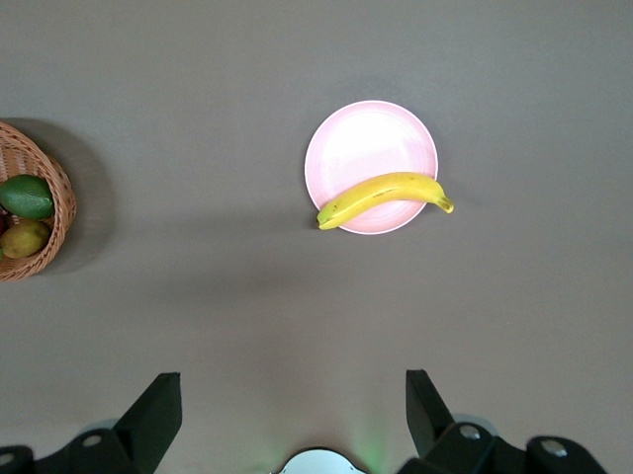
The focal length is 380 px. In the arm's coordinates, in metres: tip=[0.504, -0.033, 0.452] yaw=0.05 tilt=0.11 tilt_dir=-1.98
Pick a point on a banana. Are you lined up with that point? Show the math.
Banana: pixel (401, 185)
Spot straight below the gripper: (321, 221)
Error right in the image ≈ 0.115 m
Error up in the image ≈ 0.052 m
Image right, in the arm's axes = (cos(yaw), sin(yaw)) = (cos(0.05), sin(0.05)) = (0.999, 0.050)
Image up, in the arm's axes = (-sin(yaw), cos(yaw)) = (-0.050, 0.999)
Move = error right × image right + error up × image up = 0.115 × (0.999, 0.050) + 0.052 × (-0.050, 0.999) = (0.112, 0.058) m
New position = tip + move = (0.504, -0.033) + (0.112, 0.058) = (0.616, 0.025) m
Length of the move = √(0.112² + 0.058²) = 0.126 m
Lined up (within 0.02 m)? 0.126 ≥ 0.02, so no
